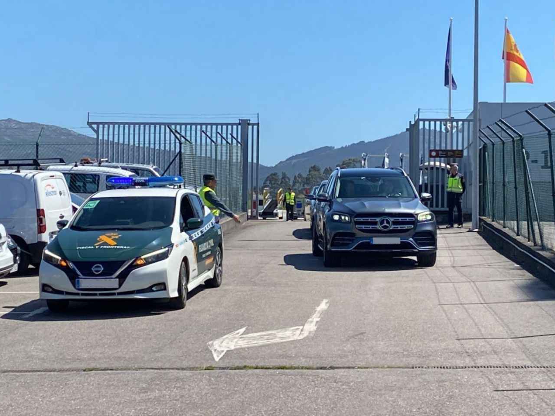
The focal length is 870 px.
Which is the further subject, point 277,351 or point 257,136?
point 257,136

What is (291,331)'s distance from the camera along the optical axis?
357 inches

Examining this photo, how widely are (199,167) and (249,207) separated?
8862 millimetres

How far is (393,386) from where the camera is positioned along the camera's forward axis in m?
6.71

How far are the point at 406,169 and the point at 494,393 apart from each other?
130 ft

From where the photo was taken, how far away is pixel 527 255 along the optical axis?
48.2 feet

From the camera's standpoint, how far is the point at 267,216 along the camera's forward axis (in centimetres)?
3903

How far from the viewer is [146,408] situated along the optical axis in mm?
6219

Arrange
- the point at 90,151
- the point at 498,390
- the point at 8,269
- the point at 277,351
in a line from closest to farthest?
the point at 498,390, the point at 277,351, the point at 8,269, the point at 90,151

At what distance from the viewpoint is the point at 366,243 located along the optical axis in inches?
585

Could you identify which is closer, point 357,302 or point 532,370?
point 532,370

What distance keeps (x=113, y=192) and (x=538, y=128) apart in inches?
939

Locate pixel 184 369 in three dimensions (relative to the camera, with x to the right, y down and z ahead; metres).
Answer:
(-0.80, 1.38, 7.43)

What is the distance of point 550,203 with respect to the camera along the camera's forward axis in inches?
567

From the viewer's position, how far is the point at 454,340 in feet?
27.9

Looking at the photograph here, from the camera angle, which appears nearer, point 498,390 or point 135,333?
point 498,390

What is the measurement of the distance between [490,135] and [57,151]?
45.3ft

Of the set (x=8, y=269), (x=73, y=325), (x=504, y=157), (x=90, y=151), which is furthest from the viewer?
(x=90, y=151)

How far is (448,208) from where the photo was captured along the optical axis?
1001 inches

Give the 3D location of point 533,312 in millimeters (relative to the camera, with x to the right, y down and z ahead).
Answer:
(2998, 1227, 10085)

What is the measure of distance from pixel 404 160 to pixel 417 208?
2719cm

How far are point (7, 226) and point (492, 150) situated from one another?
1170 centimetres

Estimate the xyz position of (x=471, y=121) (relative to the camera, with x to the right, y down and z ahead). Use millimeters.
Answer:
(6259, -2777, 27838)
